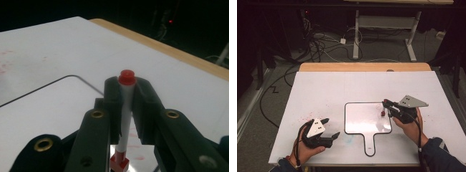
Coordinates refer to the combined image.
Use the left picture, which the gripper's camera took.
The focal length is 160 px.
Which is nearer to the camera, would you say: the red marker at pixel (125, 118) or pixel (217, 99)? The red marker at pixel (125, 118)
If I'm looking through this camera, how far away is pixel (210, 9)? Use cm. 141.9 cm
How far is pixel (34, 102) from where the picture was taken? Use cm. 22.7 cm
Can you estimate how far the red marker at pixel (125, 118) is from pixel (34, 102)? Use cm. 17.4 cm
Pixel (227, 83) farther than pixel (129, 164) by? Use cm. 14.5 cm
